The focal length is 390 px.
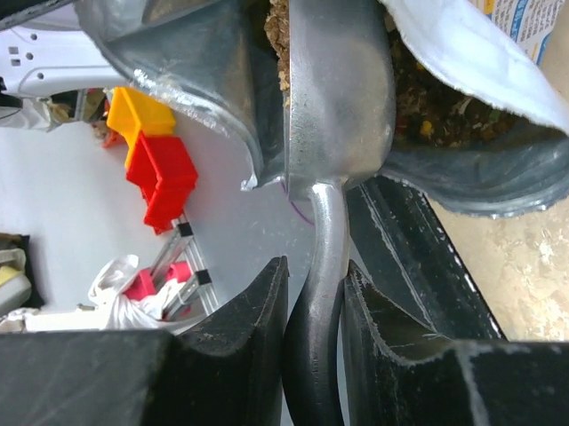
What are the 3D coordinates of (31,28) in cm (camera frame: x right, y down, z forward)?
(-22.9, -16.8, 37.2)

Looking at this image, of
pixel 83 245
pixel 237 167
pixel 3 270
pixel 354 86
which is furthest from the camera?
pixel 83 245

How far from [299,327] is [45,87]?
0.394m

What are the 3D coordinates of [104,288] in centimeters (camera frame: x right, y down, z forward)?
(-42.7, 18.2, 95.4)

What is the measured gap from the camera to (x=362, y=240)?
0.446 metres

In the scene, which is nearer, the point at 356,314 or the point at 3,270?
the point at 356,314

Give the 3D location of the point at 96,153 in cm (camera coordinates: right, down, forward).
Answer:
(-117.1, -36.9, 252.0)

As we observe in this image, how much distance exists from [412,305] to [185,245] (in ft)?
1.807

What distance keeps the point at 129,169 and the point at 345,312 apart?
76.6cm

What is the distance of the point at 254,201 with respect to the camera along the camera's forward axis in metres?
0.611

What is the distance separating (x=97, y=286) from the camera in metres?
0.951

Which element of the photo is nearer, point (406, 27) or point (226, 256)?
point (406, 27)

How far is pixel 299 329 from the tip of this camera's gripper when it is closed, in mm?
37

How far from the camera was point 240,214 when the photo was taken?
0.654 m

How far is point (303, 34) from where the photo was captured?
11.8cm

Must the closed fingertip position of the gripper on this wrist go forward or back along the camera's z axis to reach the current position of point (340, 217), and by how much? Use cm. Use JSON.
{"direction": "back", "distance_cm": 1.9}

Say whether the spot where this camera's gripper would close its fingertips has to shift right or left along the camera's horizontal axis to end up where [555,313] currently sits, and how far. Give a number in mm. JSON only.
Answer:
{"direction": "right", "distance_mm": 212}

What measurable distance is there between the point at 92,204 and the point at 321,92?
2.563m

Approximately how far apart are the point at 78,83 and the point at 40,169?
2.331m

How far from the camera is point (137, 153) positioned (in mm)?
773

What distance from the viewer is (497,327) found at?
33.7cm

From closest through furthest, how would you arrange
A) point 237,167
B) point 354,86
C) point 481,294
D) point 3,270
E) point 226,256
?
point 354,86 → point 481,294 → point 237,167 → point 226,256 → point 3,270

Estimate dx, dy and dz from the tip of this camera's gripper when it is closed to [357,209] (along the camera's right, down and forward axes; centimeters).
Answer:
(7.5, -3.3, 29.7)

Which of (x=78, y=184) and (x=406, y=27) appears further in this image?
(x=78, y=184)

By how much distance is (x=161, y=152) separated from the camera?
728 millimetres

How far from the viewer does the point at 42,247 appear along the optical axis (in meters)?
2.220

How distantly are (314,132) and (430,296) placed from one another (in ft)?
1.049
